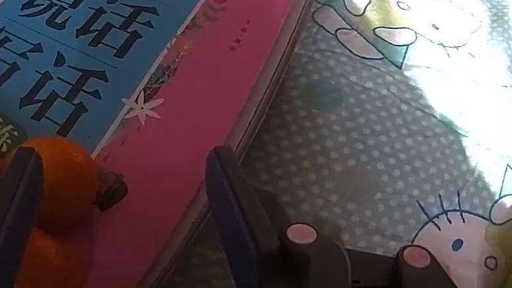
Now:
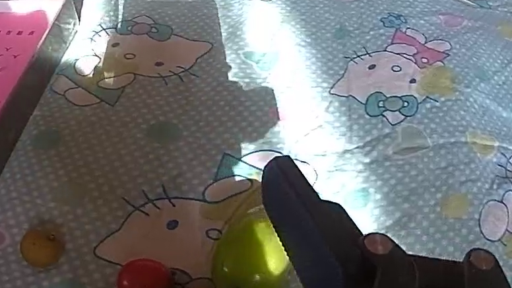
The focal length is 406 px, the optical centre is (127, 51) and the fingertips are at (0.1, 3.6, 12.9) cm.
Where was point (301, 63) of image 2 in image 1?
out of view
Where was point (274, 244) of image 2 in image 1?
out of view
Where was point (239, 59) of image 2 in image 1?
[510, 51]
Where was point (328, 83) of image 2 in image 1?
out of view
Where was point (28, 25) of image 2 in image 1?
out of view
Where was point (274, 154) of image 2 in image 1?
out of view
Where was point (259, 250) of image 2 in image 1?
out of view
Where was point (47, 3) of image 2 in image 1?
out of view
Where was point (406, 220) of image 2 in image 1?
out of view
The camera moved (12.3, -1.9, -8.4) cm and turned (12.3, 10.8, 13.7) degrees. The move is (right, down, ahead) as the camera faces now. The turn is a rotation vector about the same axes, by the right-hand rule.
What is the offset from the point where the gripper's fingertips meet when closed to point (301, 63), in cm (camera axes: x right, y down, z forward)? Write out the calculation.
Match in image 1: out of view, so can't triangulate
Estimated depth ≈ 28.7 cm
Right of the camera ≈ 13.1 cm
Down from the camera ≈ 0.9 cm
Offset = (right, down, depth) − fingertips = (13.1, 0.9, 28.7) − (0.1, 3.6, 12.9) = (13.0, -2.7, 15.8) cm
Between the fingers? no
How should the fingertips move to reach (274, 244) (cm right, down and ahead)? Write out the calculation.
Match in image 1: out of view, so can't triangulate
Estimated depth ≈ 16.6 cm
Right of the camera ≈ 6.9 cm
Down from the camera ≈ 9.0 cm
Offset = (right, down, depth) − fingertips = (6.9, 9.0, 16.6) − (0.1, 3.6, 12.9) = (6.8, 5.4, 3.7) cm
Between the fingers? no
